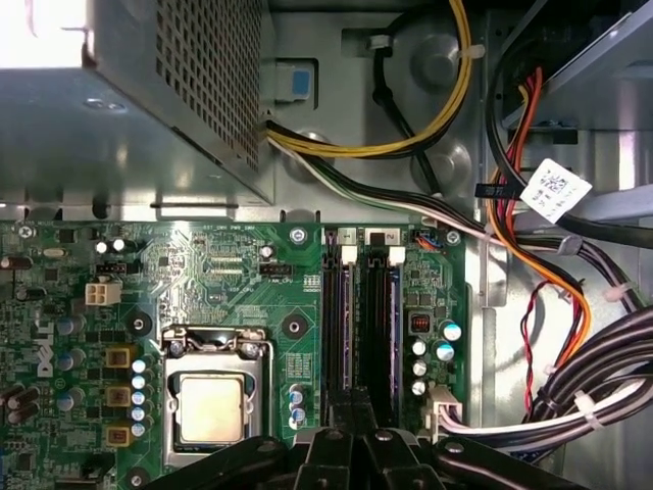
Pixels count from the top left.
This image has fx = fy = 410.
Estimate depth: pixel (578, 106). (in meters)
Roughly 0.164 meters
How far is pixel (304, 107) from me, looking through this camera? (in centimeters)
Roughly 20.3 centimeters
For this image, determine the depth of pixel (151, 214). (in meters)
Roughly 0.199 meters
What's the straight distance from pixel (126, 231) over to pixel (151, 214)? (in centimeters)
Roughly 1.4 centimeters
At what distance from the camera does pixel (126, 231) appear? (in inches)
Roughly 7.7 inches
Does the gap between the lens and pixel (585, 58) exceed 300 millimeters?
No
